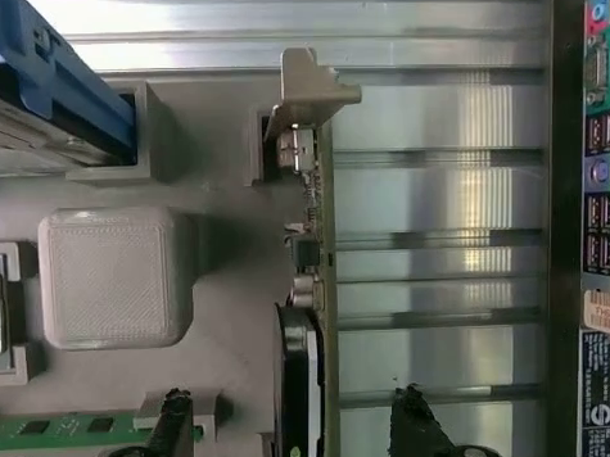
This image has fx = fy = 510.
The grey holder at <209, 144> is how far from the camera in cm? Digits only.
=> 23.7
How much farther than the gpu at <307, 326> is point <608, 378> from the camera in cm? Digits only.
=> 7.8
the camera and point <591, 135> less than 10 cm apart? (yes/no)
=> No.
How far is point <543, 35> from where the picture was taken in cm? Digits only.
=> 25.7
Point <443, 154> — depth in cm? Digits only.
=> 25.5
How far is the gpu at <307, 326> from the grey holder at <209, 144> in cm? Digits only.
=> 11.0
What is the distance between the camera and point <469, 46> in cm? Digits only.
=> 25.5
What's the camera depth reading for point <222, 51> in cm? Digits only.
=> 24.3
